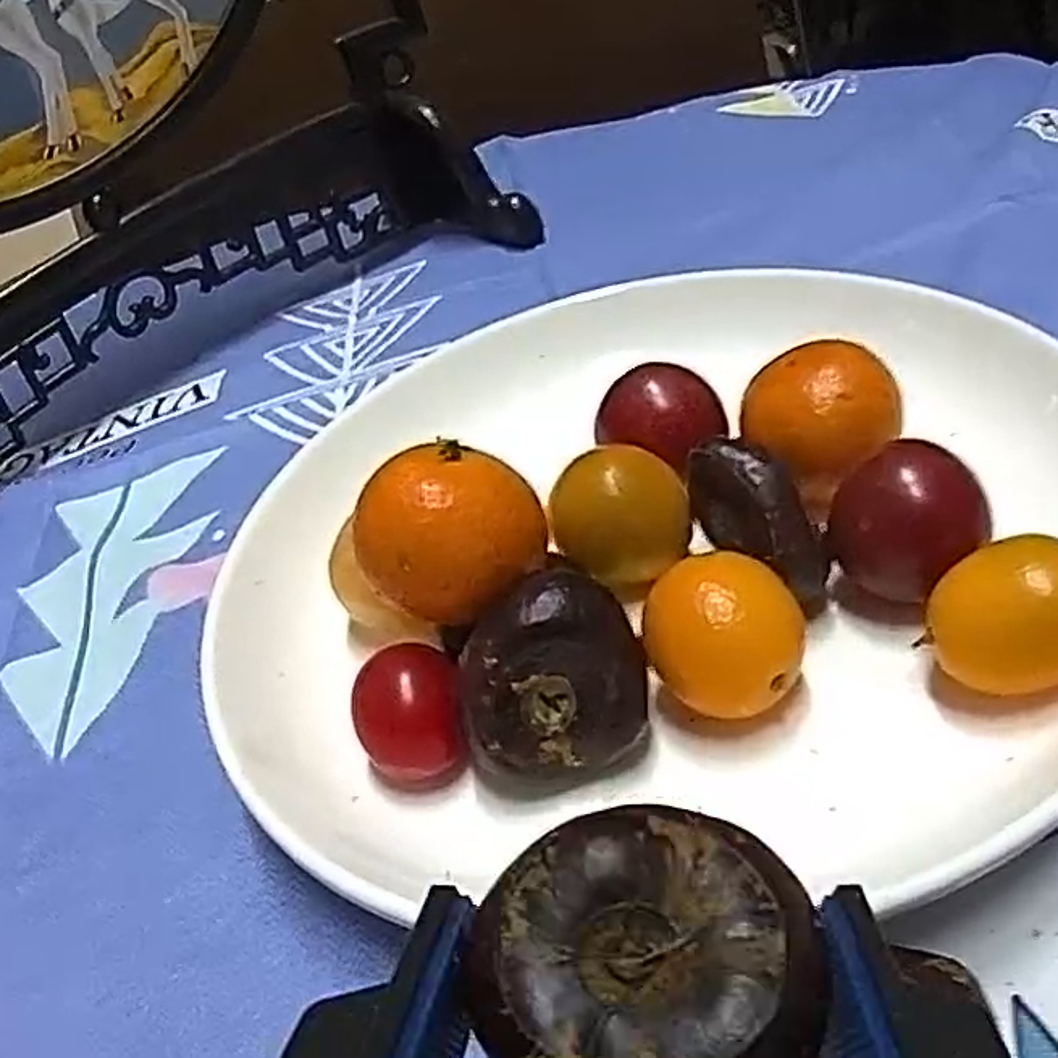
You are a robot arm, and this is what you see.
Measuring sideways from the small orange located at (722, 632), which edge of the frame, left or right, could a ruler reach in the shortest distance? right
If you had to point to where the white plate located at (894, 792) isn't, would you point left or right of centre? left
